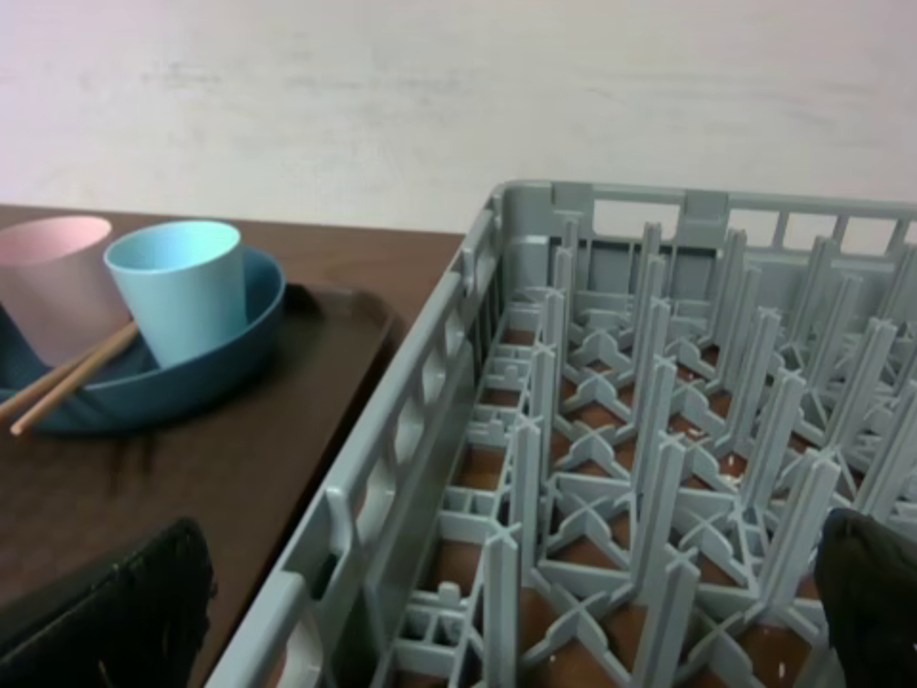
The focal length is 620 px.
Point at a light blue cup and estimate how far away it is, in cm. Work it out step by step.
Location: (191, 279)
Opposite edges: (132, 311), (241, 256)
Size in the image = sqrt((241 - 132)^2 + (311 - 256)^2) = 122 px
Physical size ≈ 7.0 cm
Depth = focal length * physical size / size in the image = 620 * 7.0 / 122 = 35.6 cm
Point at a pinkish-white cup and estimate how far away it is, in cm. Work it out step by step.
Location: (39, 258)
Opposite edges: (8, 312), (106, 248)
Size in the image = sqrt((106 - 8)^2 + (312 - 248)^2) = 117 px
Physical size ≈ 7.0 cm
Depth = focal length * physical size / size in the image = 620 * 7.0 / 117 = 37.1 cm
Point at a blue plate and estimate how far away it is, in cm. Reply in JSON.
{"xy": [136, 394], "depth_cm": 33.4}
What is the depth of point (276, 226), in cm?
63.8
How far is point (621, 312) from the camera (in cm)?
47.2
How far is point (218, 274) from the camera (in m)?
0.37
